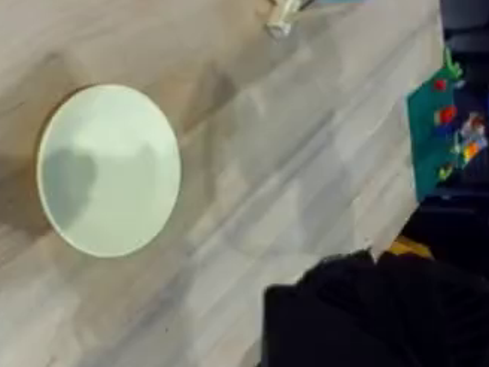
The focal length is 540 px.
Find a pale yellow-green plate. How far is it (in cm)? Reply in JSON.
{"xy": [108, 158], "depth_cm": 36.0}
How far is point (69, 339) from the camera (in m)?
0.360
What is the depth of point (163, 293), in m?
0.422
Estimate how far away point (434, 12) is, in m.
0.767
